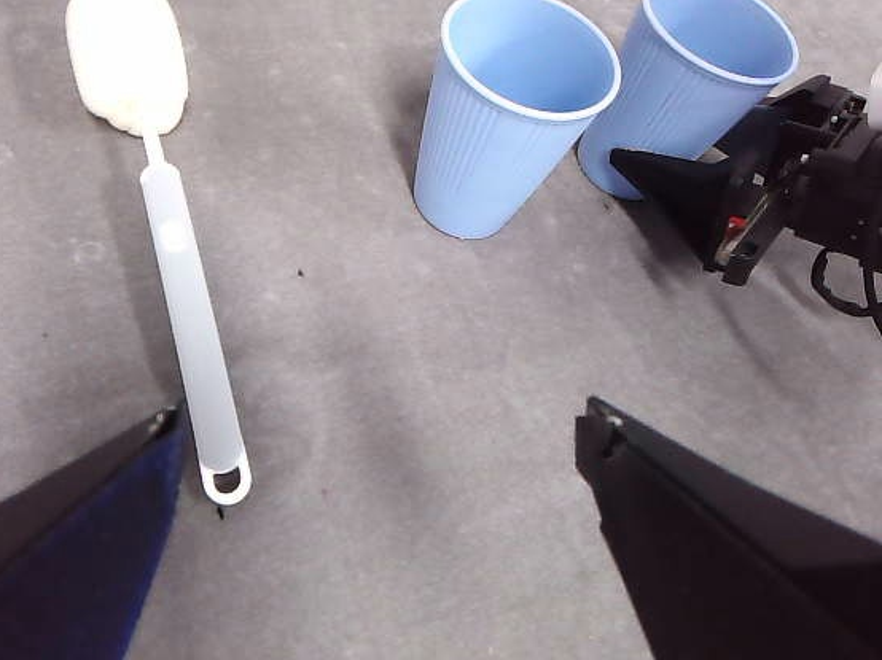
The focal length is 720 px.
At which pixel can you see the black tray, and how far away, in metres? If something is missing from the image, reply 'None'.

None

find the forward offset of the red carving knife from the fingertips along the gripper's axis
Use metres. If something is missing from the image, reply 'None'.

None

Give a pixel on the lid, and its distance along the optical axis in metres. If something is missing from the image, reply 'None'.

None

